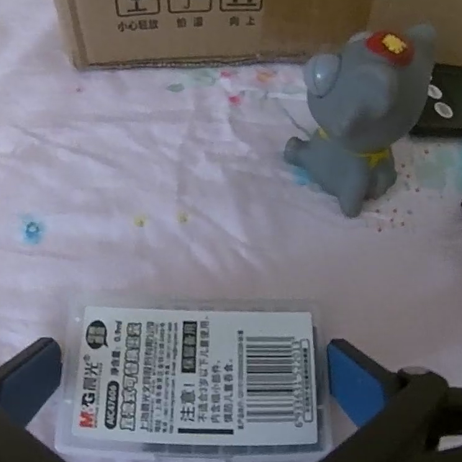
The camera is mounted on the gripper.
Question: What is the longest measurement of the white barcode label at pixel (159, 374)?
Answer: 7.8 cm.

